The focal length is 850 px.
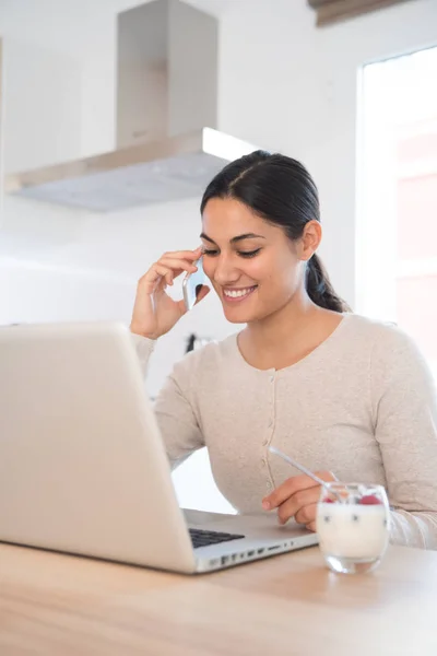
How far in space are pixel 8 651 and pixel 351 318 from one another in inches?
44.2

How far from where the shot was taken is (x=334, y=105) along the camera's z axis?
2.86 metres

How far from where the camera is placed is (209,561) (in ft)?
2.94

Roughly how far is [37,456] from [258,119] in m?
2.29

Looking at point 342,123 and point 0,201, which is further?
point 0,201

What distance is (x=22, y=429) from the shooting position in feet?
3.19

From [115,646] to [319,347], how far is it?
1.03 metres

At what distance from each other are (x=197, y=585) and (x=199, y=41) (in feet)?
8.73

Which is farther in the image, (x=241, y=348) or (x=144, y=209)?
(x=144, y=209)

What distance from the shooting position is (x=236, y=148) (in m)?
2.79

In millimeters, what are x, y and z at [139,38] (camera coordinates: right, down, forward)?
(-307, -1121, 3301)

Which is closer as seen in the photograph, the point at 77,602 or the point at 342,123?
the point at 77,602

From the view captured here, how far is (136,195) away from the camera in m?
3.30

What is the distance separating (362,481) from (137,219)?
7.05ft

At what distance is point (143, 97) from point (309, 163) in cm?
79

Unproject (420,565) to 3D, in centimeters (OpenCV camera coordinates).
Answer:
(23, 27, 95)

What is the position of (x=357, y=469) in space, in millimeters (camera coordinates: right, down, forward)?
(252, 256, 1541)

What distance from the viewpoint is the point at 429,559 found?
98cm

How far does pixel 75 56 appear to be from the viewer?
3652 millimetres

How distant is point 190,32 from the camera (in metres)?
3.16

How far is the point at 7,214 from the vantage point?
133 inches

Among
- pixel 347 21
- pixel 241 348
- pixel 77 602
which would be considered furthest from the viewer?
pixel 347 21

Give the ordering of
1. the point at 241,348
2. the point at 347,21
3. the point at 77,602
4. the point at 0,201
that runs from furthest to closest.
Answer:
1. the point at 0,201
2. the point at 347,21
3. the point at 241,348
4. the point at 77,602
